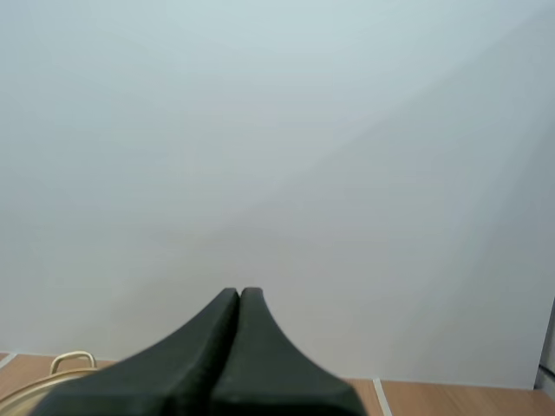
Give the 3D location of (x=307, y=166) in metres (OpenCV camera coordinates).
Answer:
(0.038, -0.062, 0.479)

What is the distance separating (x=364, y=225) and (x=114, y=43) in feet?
1.397

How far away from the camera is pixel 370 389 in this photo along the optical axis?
1.809 feet

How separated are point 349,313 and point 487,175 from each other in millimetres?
286

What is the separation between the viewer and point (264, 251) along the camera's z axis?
0.512 metres

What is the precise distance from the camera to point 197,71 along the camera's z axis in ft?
1.481

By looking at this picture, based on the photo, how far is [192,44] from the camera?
0.443m

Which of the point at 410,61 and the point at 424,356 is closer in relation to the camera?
the point at 410,61

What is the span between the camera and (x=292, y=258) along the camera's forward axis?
20.19 inches

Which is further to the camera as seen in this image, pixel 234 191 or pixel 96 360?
pixel 96 360

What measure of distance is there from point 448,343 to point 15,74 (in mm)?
751

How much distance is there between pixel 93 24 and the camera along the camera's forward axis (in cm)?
44.0

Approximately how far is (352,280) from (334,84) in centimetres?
28.6

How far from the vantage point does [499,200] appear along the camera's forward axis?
479 mm

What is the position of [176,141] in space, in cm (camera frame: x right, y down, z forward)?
(-14.7, -9.8, 47.9)

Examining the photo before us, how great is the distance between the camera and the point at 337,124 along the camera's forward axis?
0.463 m

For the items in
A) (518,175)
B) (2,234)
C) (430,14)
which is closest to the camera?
(430,14)

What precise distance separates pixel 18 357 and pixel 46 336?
69mm

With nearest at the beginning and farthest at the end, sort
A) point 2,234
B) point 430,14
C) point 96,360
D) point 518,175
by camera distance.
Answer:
point 430,14, point 518,175, point 2,234, point 96,360

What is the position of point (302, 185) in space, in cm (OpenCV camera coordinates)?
(3.2, -3.7, 48.6)

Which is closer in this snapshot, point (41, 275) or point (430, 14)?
point (430, 14)

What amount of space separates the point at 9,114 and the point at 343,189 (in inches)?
19.19

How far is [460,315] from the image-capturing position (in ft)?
1.712
